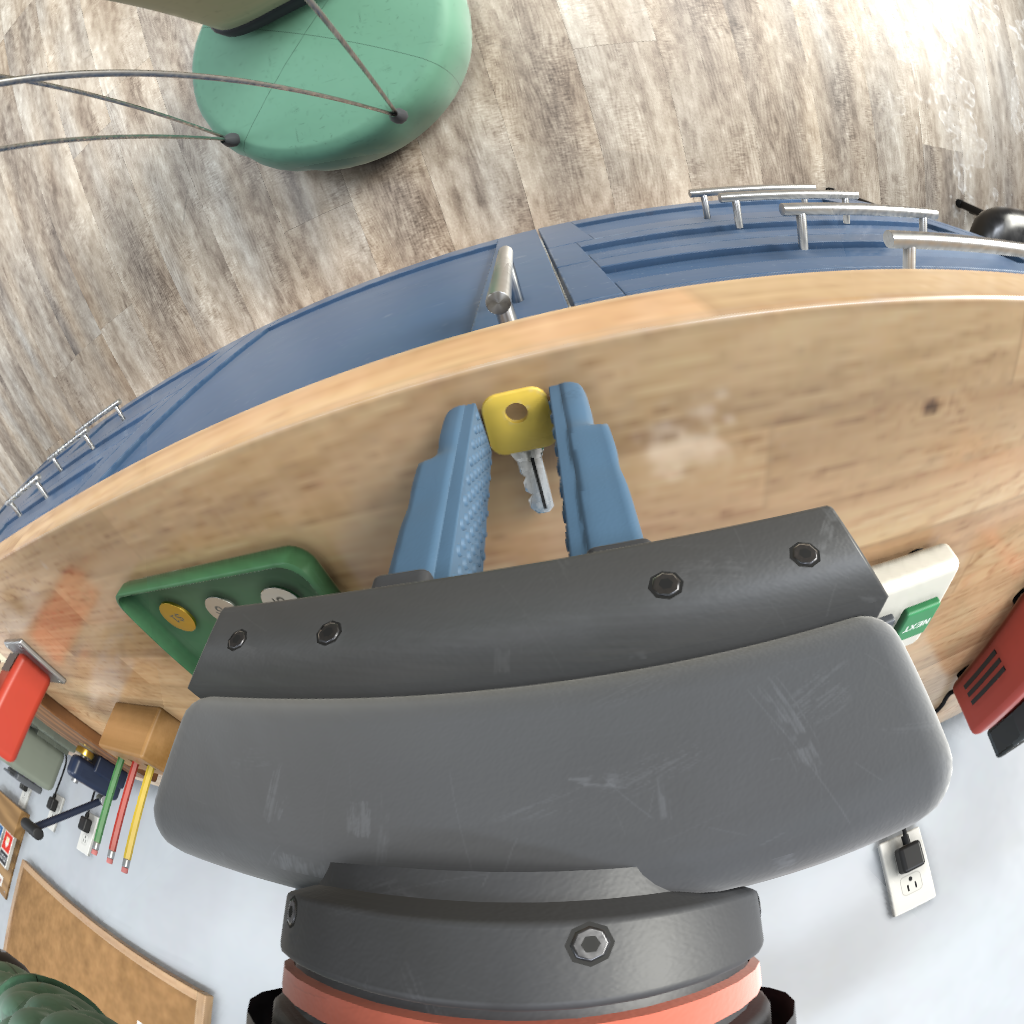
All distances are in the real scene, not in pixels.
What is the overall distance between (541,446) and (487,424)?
0.020 meters

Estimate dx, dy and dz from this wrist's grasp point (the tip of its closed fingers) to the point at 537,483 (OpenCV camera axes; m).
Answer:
(0.007, 0.020, 0.015)

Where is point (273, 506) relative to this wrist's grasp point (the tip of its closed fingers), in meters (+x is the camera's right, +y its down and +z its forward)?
(-0.101, 0.028, 0.027)

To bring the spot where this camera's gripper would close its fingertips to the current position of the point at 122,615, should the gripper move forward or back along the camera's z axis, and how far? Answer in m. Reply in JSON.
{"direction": "forward", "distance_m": 0.091}

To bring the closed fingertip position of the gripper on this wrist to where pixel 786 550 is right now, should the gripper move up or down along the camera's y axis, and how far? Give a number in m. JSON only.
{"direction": "down", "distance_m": 0.035}

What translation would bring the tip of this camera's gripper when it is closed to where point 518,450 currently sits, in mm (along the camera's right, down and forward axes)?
(0, 9, 6)

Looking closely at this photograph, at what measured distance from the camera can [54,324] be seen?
0.883 metres

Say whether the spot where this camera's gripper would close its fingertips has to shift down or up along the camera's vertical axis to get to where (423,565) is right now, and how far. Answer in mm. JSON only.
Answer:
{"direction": "down", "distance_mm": 41}

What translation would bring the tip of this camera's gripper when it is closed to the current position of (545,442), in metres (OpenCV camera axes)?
(0.009, 0.007, 0.004)

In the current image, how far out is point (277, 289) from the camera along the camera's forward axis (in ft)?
3.044

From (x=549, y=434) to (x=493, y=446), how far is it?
0.019 metres

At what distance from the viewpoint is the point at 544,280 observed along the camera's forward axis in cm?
37.6

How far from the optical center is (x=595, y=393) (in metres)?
0.145

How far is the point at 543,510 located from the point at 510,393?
0.049 m

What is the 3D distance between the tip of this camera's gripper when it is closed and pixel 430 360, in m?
0.038

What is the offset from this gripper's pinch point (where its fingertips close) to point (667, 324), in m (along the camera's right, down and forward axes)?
(0.045, -0.028, -0.020)

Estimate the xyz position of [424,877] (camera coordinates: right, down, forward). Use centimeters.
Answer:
(-0.8, 3.4, 3.3)

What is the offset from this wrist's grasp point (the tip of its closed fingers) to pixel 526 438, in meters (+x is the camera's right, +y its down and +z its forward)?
(0.003, 0.006, 0.003)

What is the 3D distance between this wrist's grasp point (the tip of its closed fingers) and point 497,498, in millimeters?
35

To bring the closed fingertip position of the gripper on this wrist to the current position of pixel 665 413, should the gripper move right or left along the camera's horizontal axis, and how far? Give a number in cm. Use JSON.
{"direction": "right", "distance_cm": 4.9}
